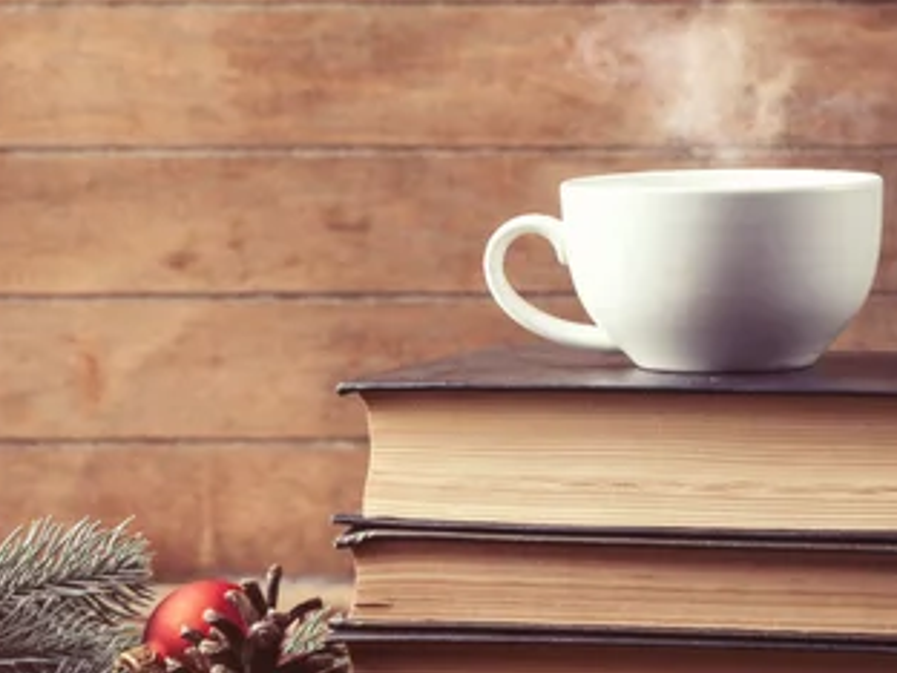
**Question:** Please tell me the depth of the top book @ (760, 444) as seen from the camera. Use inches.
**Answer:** 41.2in

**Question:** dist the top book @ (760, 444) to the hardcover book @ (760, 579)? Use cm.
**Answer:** 3.9cm

